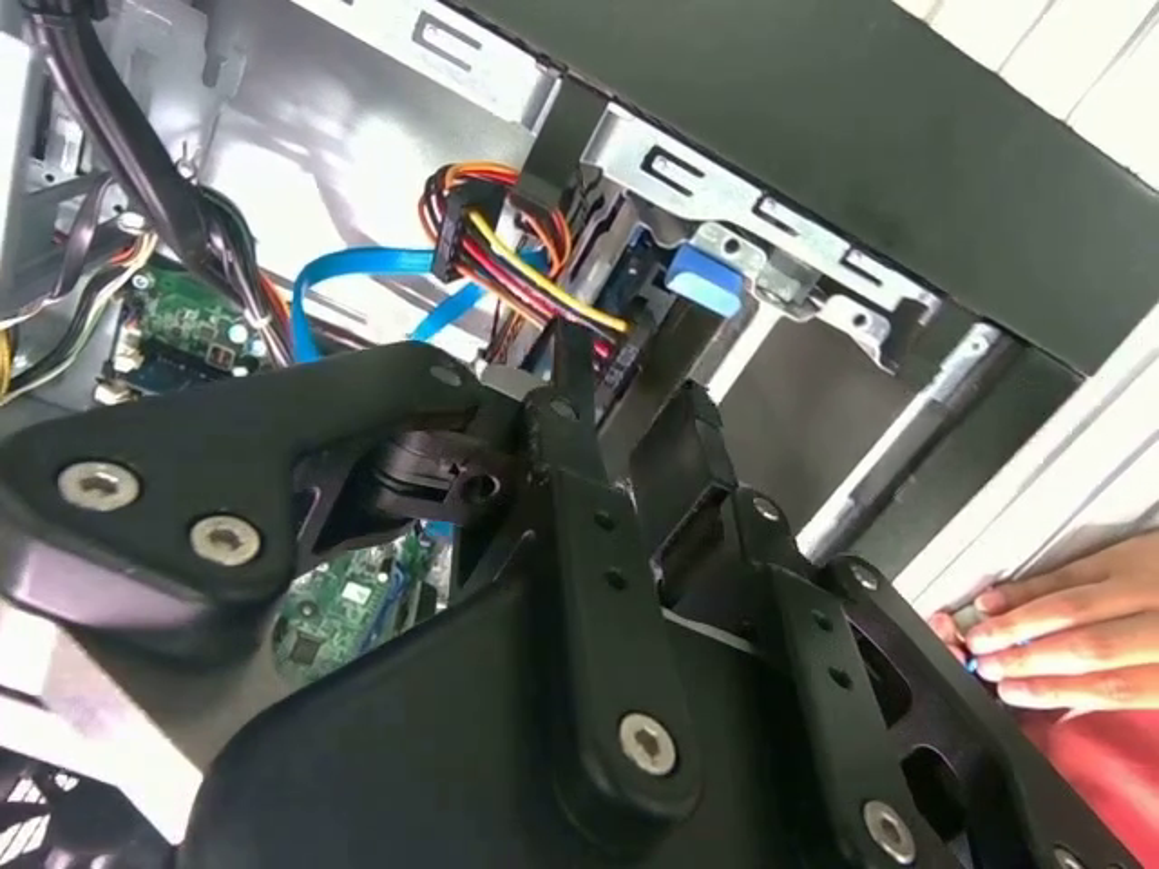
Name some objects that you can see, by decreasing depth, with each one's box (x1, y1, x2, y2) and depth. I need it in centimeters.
green circuit board: [273, 530, 433, 684], 39.3 cm
green circuit board: [136, 270, 252, 371], 30.7 cm
multicolored wire bundle: [0, 232, 159, 407], 29.5 cm
blue flat cable: [409, 282, 485, 342], 25.5 cm
multicolored wire bundle: [197, 186, 292, 366], 23.5 cm
black cable bundle: [22, 0, 290, 366], 22.8 cm
black cable bundle: [49, 176, 112, 302], 22.2 cm
blue flat cable: [292, 248, 433, 362], 18.4 cm
multicolored wire bundle: [418, 163, 628, 357], 16.5 cm
blue plastic latch: [666, 244, 744, 319], 15.4 cm

